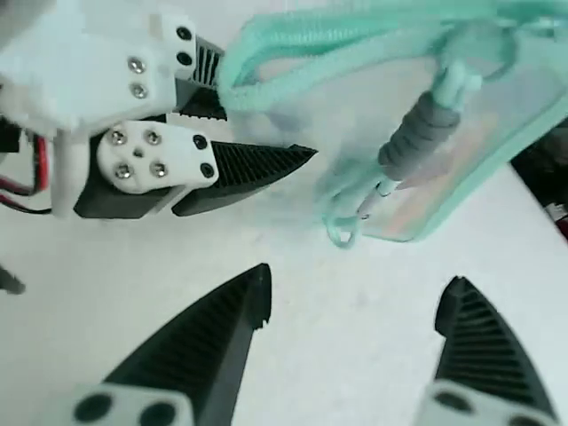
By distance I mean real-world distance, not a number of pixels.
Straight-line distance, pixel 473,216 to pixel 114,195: 40.1 cm.
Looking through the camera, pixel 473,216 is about 43.7 cm away.
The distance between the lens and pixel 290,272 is 33.9 cm.
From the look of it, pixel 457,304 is 11.5 cm from the camera.
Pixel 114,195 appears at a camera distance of 12.5 cm.
